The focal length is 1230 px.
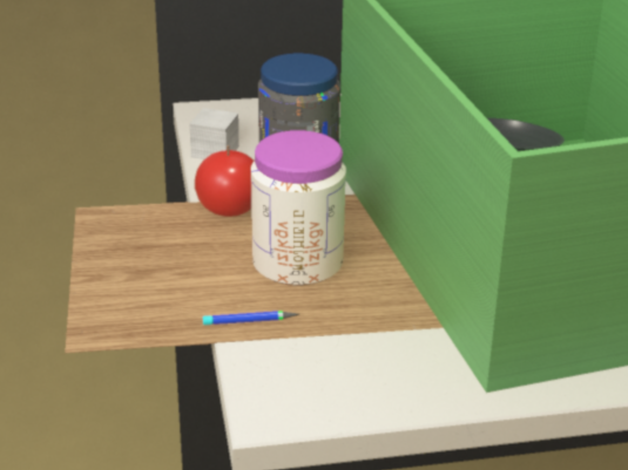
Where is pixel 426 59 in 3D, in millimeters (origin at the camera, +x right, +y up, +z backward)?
(96, 150, -1048)

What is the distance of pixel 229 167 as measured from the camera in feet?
3.976

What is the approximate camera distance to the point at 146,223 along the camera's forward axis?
48.63 inches

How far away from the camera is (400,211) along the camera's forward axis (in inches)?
45.51

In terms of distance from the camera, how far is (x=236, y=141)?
1.368m

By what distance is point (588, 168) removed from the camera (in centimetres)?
92.2

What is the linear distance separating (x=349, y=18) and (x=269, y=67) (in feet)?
0.379

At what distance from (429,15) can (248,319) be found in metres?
0.390

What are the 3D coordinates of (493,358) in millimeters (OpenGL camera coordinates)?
(146, -100, -994)

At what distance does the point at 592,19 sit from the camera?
132.4 cm

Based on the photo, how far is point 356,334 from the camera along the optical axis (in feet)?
3.541

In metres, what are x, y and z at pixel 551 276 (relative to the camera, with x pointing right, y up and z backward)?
(0.187, -0.032, -0.966)

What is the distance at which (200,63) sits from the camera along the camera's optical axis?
1570 mm

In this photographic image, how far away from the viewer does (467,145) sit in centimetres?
97.5

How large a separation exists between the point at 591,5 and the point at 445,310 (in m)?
0.433
